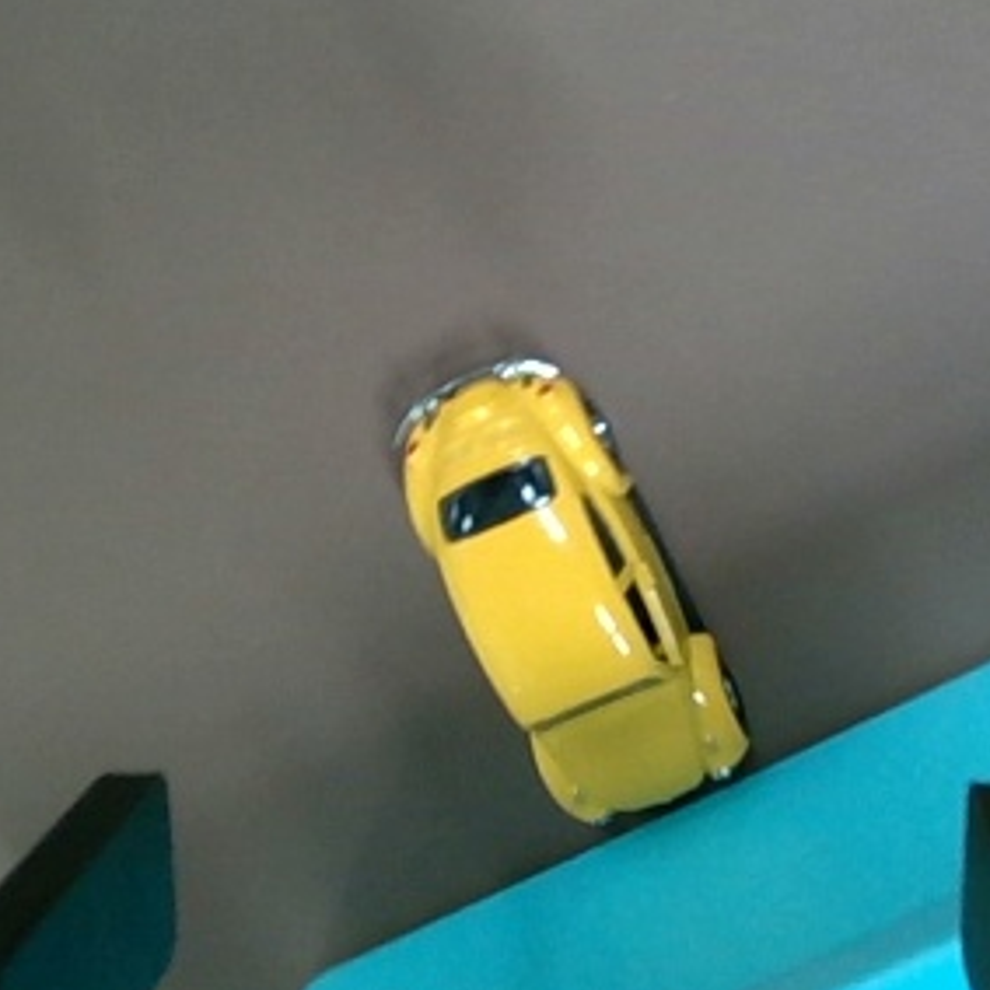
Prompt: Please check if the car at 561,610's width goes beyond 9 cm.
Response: No

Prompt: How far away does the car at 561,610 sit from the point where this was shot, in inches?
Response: Around 11.2 in

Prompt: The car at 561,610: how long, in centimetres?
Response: Around 10.6 cm

